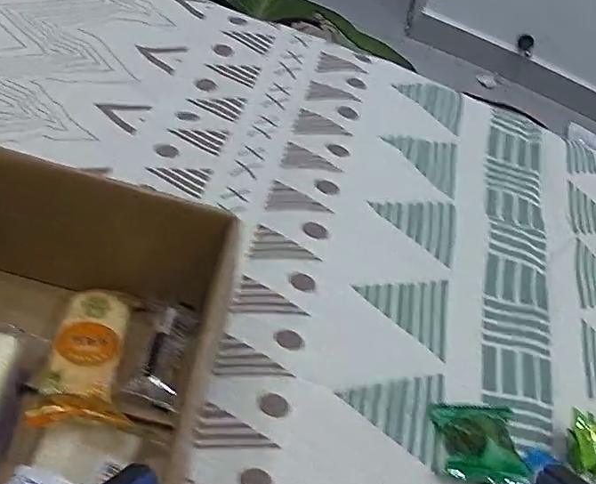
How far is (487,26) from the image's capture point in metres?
1.530

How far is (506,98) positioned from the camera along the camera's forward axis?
1534 millimetres

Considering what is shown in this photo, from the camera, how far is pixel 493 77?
156.9 cm

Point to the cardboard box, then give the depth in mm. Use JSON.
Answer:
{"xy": [107, 219], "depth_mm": 333}

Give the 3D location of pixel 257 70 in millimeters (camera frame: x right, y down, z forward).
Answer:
(-37, -153, 576)

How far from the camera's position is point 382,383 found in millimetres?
402

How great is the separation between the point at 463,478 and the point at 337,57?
1.333ft

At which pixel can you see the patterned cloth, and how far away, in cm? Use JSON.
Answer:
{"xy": [355, 219], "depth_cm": 48.6}

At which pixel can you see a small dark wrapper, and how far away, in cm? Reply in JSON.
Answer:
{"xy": [165, 358], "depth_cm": 34.3}

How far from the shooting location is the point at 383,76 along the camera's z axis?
2.019ft

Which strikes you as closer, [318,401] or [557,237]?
[318,401]

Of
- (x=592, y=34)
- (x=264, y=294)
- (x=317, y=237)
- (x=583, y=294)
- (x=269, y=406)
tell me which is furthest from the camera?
(x=592, y=34)

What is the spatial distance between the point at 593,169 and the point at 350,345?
361mm

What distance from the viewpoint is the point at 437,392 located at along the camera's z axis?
40.8 centimetres

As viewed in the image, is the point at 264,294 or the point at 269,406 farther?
the point at 264,294

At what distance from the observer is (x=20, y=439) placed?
311 millimetres

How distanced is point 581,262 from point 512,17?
3.779 ft

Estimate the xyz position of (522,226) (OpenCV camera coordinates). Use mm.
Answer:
(188, -15, 535)

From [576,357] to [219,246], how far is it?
0.951ft

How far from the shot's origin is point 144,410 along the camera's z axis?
0.322m
